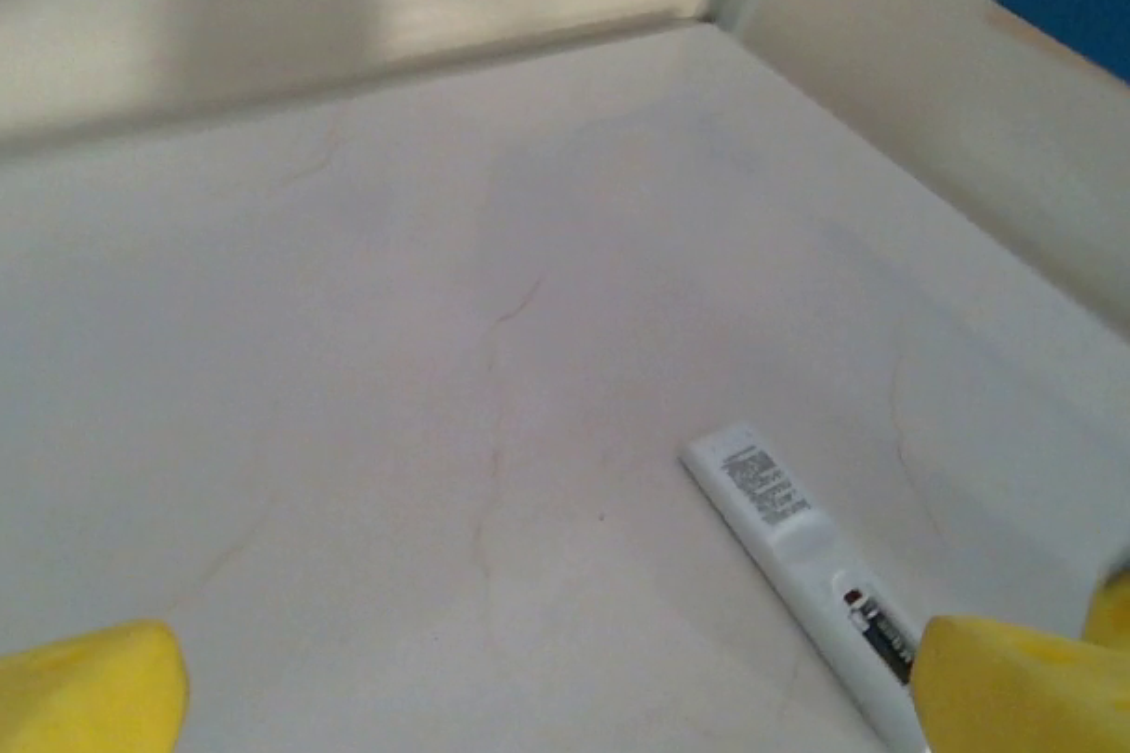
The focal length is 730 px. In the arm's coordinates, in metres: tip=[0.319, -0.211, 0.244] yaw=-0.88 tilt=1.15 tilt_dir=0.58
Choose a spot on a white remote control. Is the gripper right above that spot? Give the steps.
White remote control: pixel (800, 562)
Spot straight below the gripper: below the image
Gap right in the image ≈ 0.177 m
Gap up in the image ≈ 0.128 m
Image right, in the arm's axes = (cos(yaw), sin(yaw)) = (cos(-0.88), sin(-0.88)) = (0.637, -0.771)
Image up, in the arm's axes = (-sin(yaw), cos(yaw)) = (0.771, 0.637)
Move = gap right × image right + gap up × image up = 0.177 × (0.637, -0.771) + 0.128 × (0.771, 0.637) = (0.211, -0.055) m
Goal = tip + move = (0.319, -0.211) + (0.211, -0.055) = (0.530, -0.266) m
Length of the move = √(0.211² + (-0.055)²) = 0.218 m
Lined up (within 0.02 m)? 0.218 ≥ 0.02, so no
